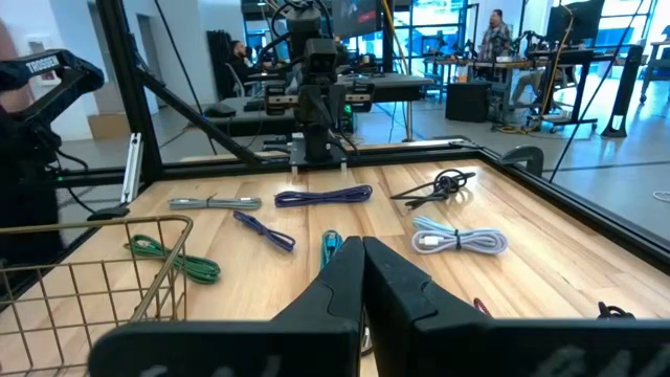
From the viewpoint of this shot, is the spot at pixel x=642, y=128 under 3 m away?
No
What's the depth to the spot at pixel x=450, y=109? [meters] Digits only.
5.487
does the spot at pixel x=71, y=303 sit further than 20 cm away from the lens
Yes
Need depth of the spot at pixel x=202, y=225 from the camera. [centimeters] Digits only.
53.6
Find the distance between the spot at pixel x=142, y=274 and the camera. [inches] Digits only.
16.4
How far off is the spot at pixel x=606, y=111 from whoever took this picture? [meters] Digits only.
4.613
